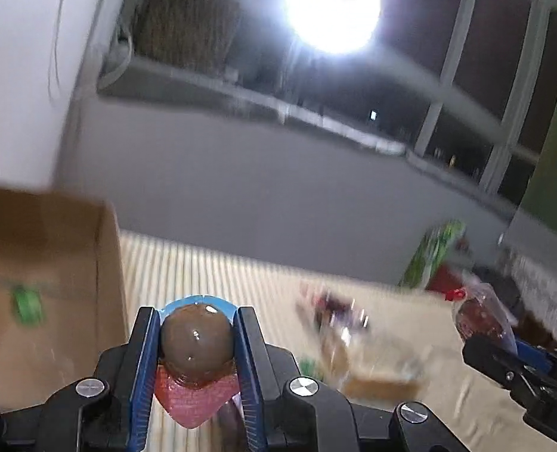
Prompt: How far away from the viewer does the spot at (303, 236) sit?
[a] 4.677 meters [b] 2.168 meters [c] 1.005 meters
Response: c

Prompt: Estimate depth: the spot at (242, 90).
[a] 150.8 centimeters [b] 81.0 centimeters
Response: b

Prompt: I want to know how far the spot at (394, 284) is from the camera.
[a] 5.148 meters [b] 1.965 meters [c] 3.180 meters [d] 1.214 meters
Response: d

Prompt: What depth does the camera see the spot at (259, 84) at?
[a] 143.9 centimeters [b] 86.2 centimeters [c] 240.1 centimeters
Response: a

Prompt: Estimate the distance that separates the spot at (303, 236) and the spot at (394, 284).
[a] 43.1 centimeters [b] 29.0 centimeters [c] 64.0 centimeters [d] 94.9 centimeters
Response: a

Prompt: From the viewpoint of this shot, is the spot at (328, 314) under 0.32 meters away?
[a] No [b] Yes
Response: a

